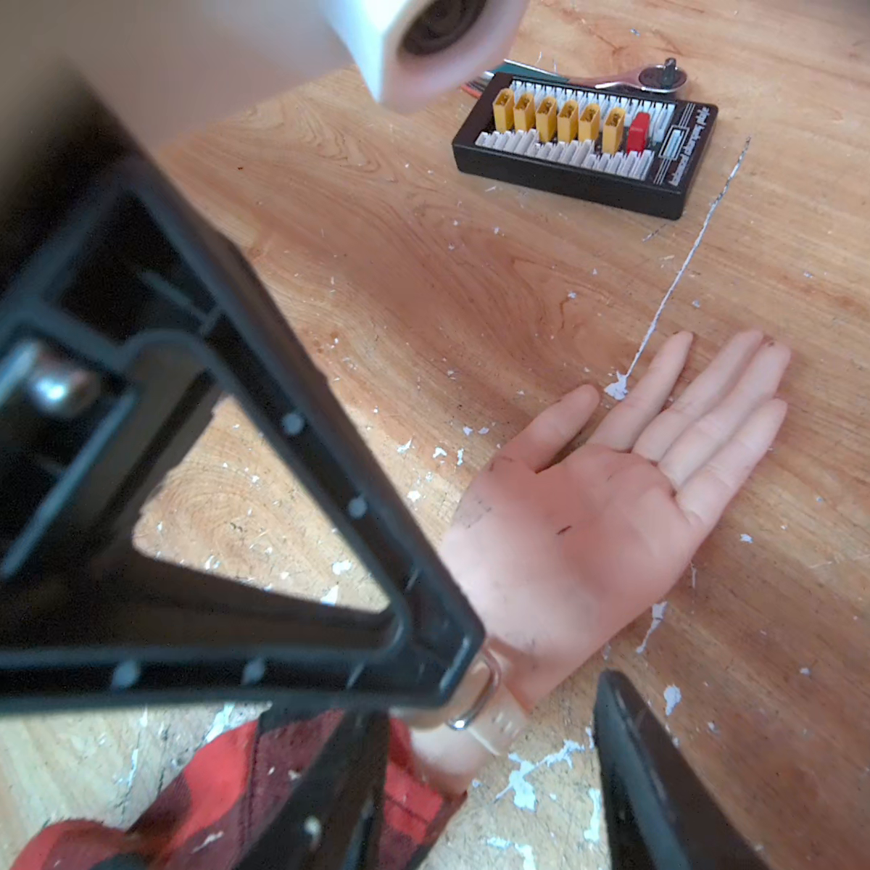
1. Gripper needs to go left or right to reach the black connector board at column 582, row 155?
Right.
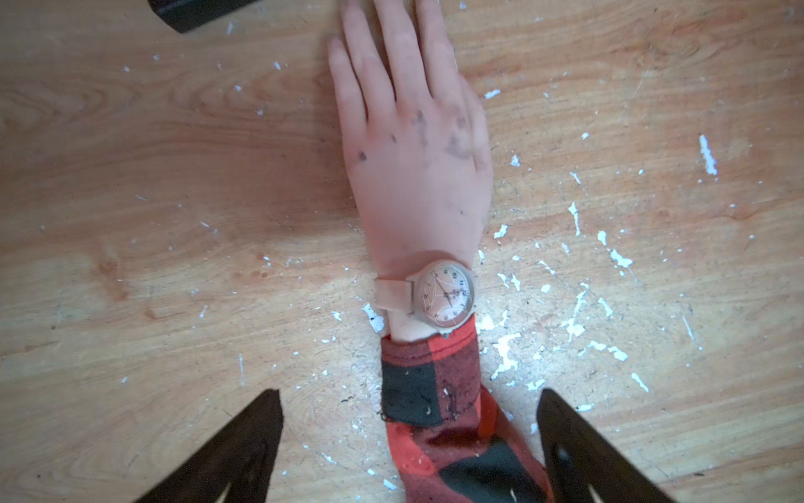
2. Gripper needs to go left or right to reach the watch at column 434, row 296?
Right.
